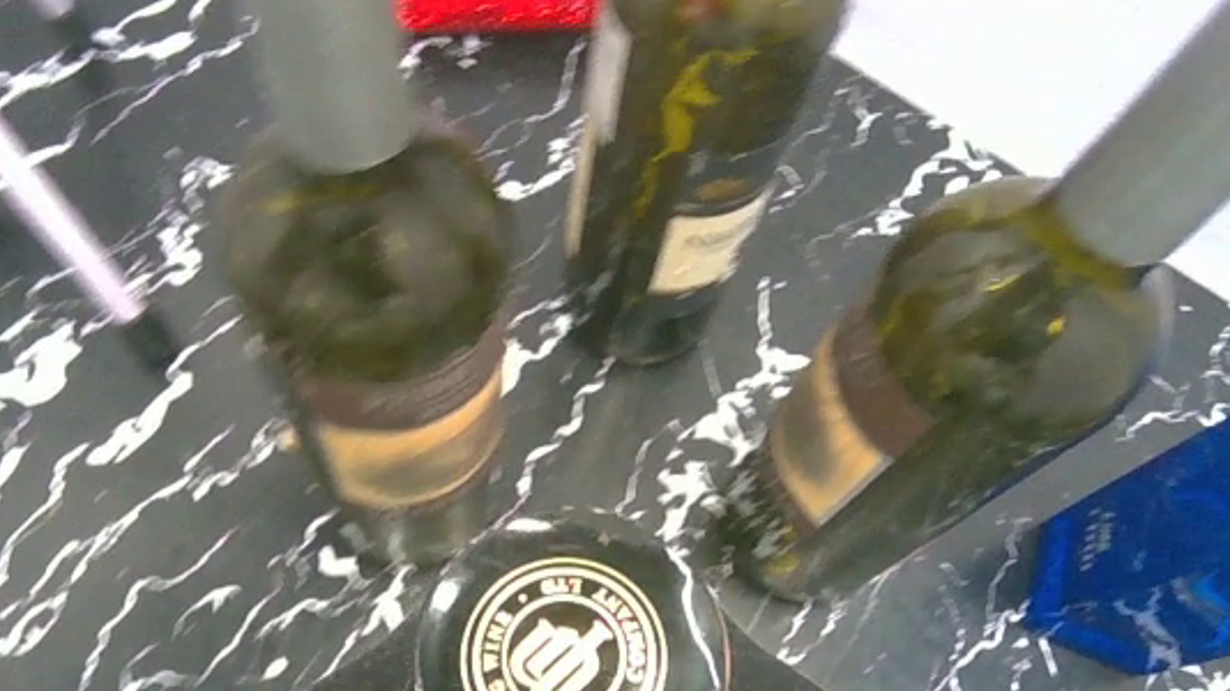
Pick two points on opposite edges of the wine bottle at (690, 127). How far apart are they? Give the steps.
True span: about 6.8 cm
Opposite edges: (585, 99), (781, 151)
Apparent span = sqrt((781 - 585)^2 + (151 - 99)^2) = 203 px
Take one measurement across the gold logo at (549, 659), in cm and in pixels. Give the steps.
True span: about 2.0 cm
Opposite edges: (461, 659), (666, 659)
Apparent span = 666 - 461 = 205 px
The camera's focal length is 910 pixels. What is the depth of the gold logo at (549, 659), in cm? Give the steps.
Distance from the camera = focal length * true span / apparent span = 910 * 2.0 / 205 = 8.9 cm
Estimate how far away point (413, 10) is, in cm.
46.2
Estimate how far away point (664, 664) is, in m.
0.087
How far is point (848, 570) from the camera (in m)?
0.342
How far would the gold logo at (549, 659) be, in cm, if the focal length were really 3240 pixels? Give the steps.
Distance from the camera = focal length * true span / apparent span = 3240 * 2.0 / 205 = 31.6 cm
